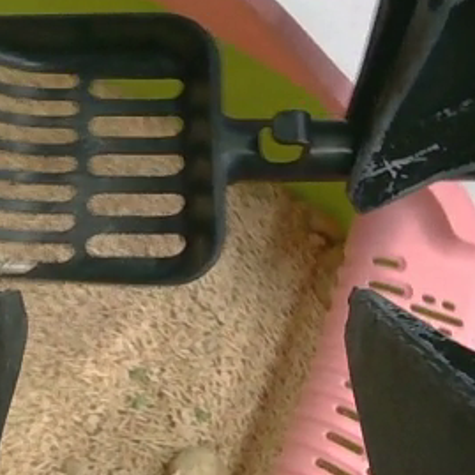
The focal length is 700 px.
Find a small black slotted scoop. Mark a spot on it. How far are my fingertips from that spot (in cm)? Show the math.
Where the fingertips would meet: at (179, 304), depth ≈ 14.9 cm
Small black slotted scoop: at (69, 147), depth ≈ 25.6 cm
Ahead = object depth - fingertip depth = 25.6 - 14.9 = 10.7 cm
Right of the fingertips ≈ -4.0 cm
Down from the fingertips ≈ -4.5 cm
Total distance = sqrt(ahead^2 + right^2 + down^2) = sqrt(10.7^2 + (-4.0)^2 + (-4.5)^2) = 12.3 cm
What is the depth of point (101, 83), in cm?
26.1
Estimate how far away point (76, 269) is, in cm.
24.4
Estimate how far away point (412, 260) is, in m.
0.316
